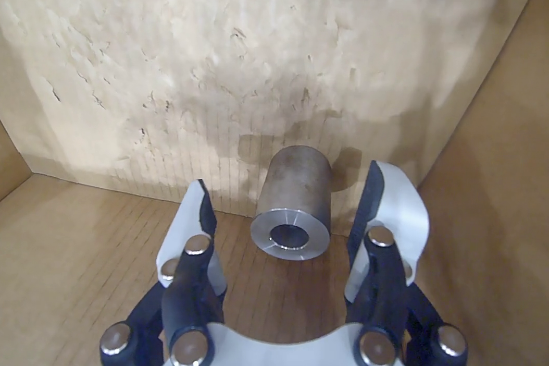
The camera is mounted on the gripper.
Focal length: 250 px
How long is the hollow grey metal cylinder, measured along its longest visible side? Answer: Maybe 64 mm.
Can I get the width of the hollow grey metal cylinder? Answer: Looks like 37 mm.
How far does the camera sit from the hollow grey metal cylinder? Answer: The depth is 118 mm.
